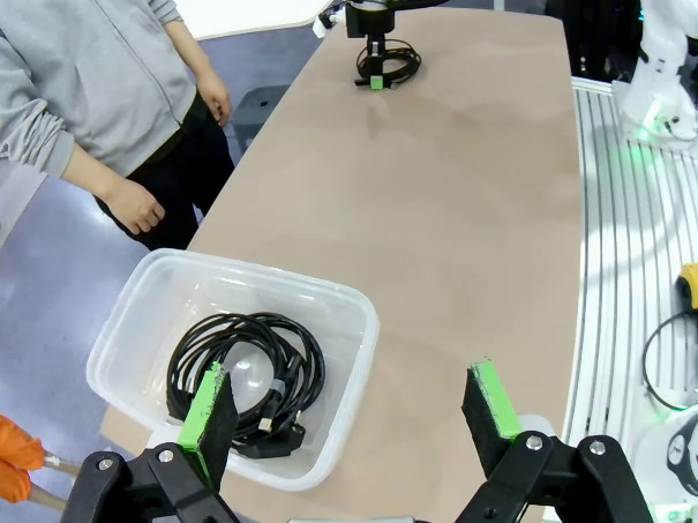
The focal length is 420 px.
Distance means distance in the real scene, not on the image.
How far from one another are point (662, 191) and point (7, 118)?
1.30 meters

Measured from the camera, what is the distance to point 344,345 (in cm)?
50.8

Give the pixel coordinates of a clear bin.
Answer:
(156,296)

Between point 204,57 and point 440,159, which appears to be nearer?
point 440,159

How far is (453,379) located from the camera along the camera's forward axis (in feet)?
1.53

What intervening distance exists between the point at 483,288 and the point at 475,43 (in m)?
0.63

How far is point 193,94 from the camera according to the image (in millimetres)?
930

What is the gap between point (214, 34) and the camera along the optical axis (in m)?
1.17

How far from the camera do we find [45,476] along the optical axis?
1.37 metres

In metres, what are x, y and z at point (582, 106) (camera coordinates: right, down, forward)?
(0.573, -0.383, 0.873)

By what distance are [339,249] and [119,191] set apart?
511 millimetres

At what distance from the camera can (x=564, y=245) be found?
0.53m

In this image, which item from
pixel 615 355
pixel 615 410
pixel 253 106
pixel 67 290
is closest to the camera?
pixel 615 410

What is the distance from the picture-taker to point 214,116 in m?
1.03

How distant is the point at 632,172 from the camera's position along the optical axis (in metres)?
0.74

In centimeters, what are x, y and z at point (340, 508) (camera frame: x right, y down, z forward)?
(-0.9, 27.3, 40.9)

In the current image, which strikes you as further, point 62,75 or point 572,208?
point 62,75

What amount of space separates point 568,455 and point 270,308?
46.5 cm
